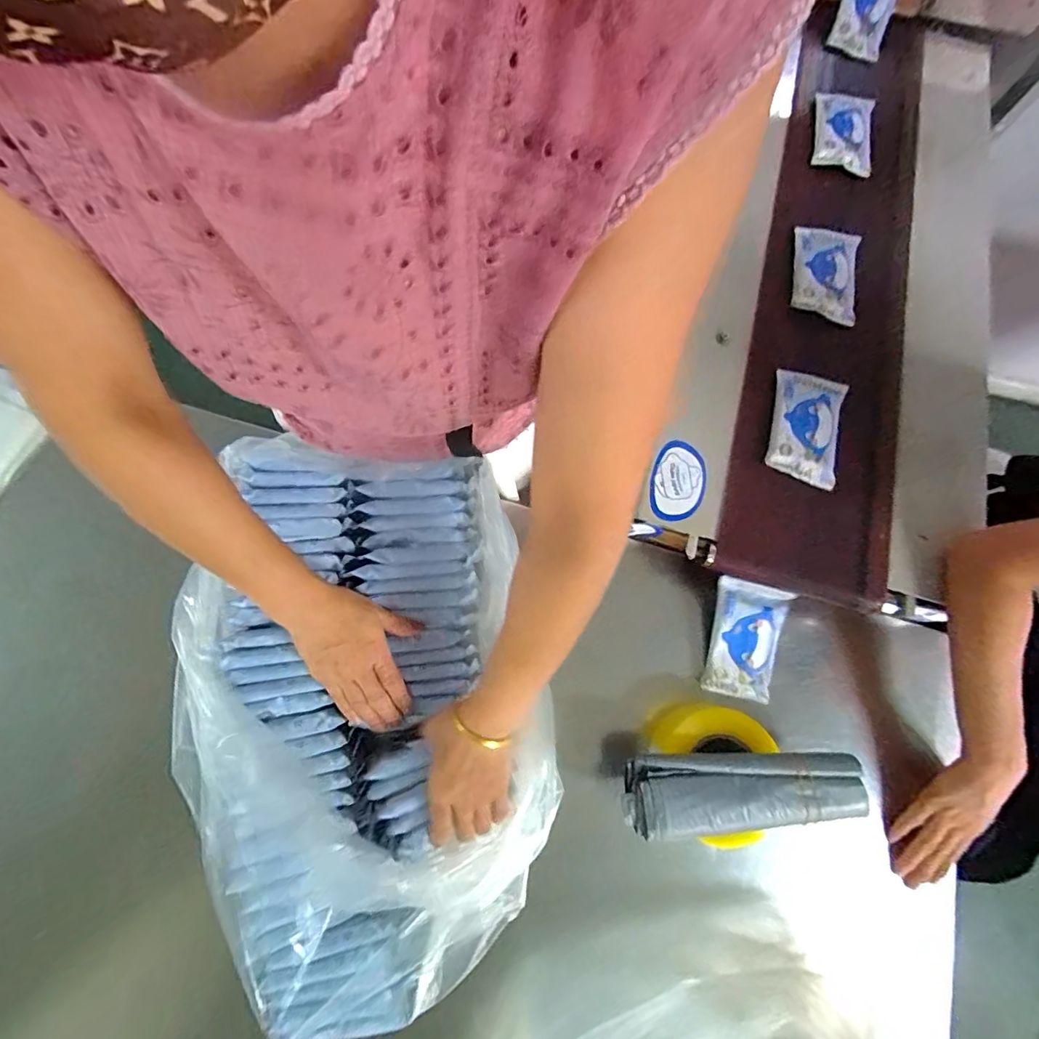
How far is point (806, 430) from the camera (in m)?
0.594
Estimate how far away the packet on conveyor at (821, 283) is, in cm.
66.7
